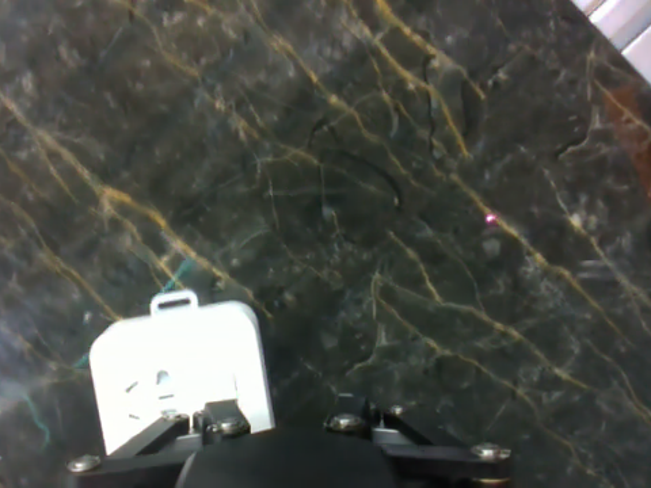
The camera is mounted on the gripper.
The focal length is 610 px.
The depth of the power strip at pixel [181, 373] is 26 centimetres.
The camera is separated from point [318, 301] by 29 centimetres.
The scene depth at point [556, 105] is 29 centimetres.
The z-distance from the camera to point [19, 198] is 27 centimetres.
The range from the camera to point [536, 448] is 30 centimetres.
Point [299, 382] has a depth from the camera of 29 centimetres.
In the real scene, point [556, 105] and the power strip at pixel [181, 373] are separated by 21 centimetres, point to point.
The camera sees point [274, 141] at a depth of 28 centimetres.
